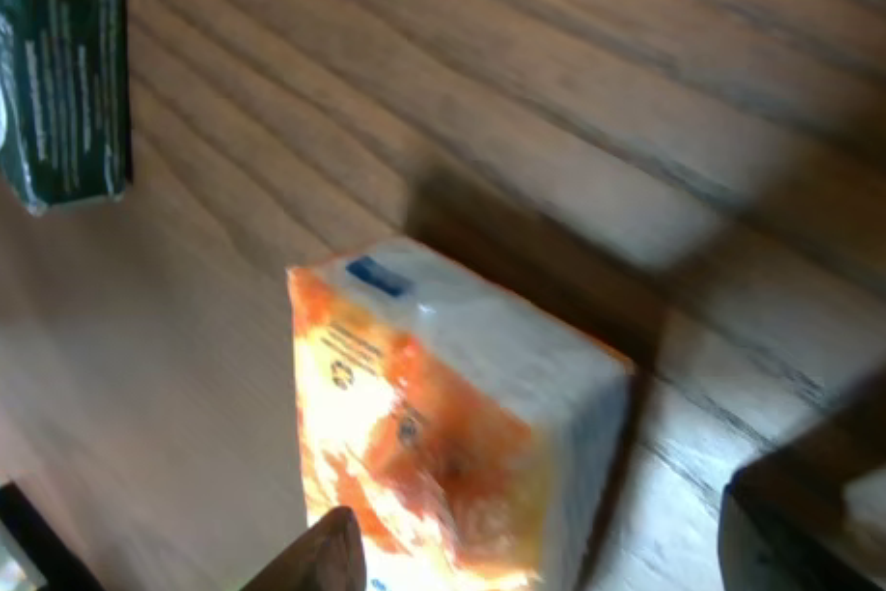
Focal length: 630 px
how far till the fingertips are even with the dark green Zam-Buk box at (22, 33)
Reply in plain English. Answer: The forward offset of the dark green Zam-Buk box at (22, 33) from the gripper's fingertips along the approach axis is 0.073 meters.
Horizontal and vertical move so the jaws point at the dark green Zam-Buk box at (22, 33)? Reply in plain English. Answer: Relative to where the gripper currently aims, the dark green Zam-Buk box at (22, 33) lies 0.107 meters left and 0.072 meters up.
